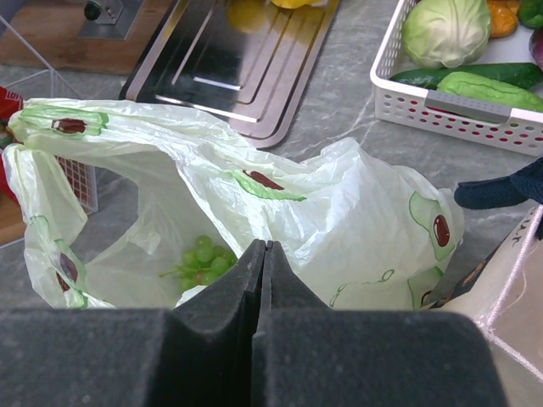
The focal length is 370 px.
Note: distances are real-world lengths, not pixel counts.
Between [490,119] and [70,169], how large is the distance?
0.499 metres

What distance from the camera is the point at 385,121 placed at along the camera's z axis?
0.465 meters

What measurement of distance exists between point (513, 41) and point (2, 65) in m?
0.832

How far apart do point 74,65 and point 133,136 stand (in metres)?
0.527

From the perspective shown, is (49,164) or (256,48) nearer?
(49,164)

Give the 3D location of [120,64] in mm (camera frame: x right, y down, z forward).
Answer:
(-244, -223, 594)

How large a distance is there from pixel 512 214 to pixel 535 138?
0.082 metres

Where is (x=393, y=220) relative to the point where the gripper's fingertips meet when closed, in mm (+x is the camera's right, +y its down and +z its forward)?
(70, -8, 55)

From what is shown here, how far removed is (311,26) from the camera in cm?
54.7

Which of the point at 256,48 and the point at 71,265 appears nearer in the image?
the point at 71,265

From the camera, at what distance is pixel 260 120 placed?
0.503 metres

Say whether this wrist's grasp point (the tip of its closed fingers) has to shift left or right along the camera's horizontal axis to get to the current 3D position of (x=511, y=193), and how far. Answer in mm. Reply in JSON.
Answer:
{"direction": "right", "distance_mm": 117}

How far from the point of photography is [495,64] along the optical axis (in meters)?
0.417

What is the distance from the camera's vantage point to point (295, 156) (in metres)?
0.475

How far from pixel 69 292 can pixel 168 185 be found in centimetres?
10.8

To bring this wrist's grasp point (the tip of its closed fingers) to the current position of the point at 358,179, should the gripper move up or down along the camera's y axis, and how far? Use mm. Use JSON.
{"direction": "up", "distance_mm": 30}

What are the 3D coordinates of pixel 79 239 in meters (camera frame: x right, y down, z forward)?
(-0.256, 0.048, 0.495)

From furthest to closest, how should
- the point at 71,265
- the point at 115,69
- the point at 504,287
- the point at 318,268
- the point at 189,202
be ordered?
the point at 115,69, the point at 189,202, the point at 71,265, the point at 318,268, the point at 504,287

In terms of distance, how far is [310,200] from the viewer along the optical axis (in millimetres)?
166

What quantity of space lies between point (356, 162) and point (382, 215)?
1.27 inches

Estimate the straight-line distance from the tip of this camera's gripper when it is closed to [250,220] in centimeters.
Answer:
1.6

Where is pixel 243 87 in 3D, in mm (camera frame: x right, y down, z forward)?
(-39, -166, 528)

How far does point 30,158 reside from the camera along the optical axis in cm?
21.1

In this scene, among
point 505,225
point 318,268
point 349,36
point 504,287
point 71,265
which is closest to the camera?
point 504,287

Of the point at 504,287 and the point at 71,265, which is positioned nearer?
the point at 504,287

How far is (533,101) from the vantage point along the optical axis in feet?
1.235

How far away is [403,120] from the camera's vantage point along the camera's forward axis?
446mm
